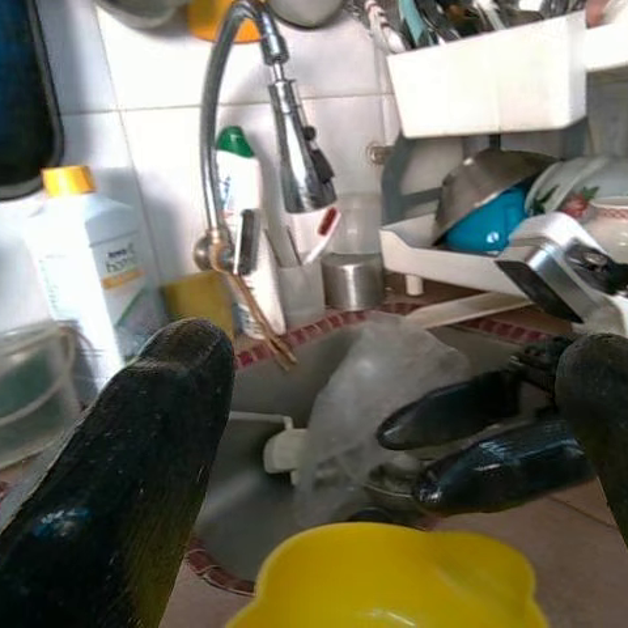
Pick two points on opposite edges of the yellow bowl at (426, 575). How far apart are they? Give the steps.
Real size: about 11.1 cm
Edge pixels: (259, 575), (534, 575)
Size in pixels = 534 - 259 = 275 px
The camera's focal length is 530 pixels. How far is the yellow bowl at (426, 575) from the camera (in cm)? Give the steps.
Distance = focal length * real size / size in pixels = 530 * 11.1 / 275 = 21.4 cm
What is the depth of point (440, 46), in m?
0.565
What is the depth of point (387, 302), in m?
0.732
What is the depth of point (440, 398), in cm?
27.7
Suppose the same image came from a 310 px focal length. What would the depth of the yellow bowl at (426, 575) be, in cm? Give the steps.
Distance = focal length * real size / size in pixels = 310 * 11.1 / 275 = 12.5 cm
